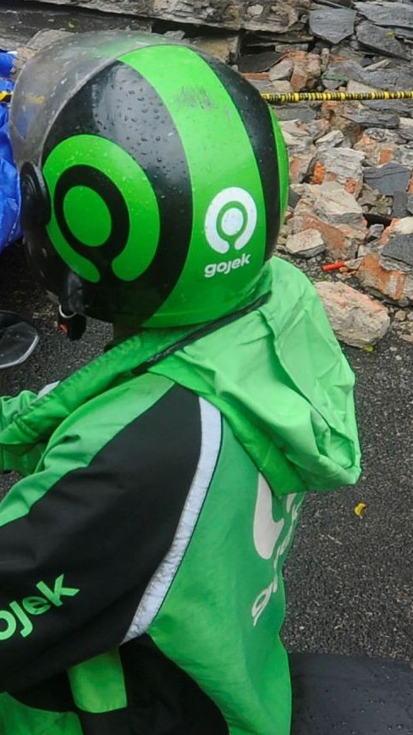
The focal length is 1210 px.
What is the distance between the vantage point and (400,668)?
218cm

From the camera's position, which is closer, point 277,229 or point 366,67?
point 277,229

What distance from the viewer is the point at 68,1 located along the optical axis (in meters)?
7.34

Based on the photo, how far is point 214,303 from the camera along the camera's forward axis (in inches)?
66.3

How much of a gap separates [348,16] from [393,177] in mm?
2875

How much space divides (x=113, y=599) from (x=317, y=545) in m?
2.30

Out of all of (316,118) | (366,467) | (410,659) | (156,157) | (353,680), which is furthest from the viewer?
(316,118)

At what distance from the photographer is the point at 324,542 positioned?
12.6 ft

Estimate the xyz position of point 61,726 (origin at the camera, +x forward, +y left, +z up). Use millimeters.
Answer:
(1784, 217, -536)

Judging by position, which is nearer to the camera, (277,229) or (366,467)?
(277,229)

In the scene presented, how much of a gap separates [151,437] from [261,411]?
0.16 meters

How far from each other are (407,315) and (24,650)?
386 cm

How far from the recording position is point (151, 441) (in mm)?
1557

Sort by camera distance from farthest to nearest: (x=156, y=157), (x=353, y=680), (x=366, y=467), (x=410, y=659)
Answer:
1. (x=366, y=467)
2. (x=410, y=659)
3. (x=353, y=680)
4. (x=156, y=157)

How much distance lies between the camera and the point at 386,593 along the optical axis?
3.65m

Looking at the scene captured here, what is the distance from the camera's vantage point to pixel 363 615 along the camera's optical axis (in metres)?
3.54

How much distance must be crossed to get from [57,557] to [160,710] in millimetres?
339

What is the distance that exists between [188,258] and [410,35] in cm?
752

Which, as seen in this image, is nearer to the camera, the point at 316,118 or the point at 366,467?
the point at 366,467

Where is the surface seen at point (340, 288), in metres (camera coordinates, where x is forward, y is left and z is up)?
(5.20, -0.56, 0.33)

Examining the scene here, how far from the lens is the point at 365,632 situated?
3.47 metres

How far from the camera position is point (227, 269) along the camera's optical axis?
1659 mm

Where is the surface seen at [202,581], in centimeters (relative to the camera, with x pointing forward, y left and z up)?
(162, 1, -29)
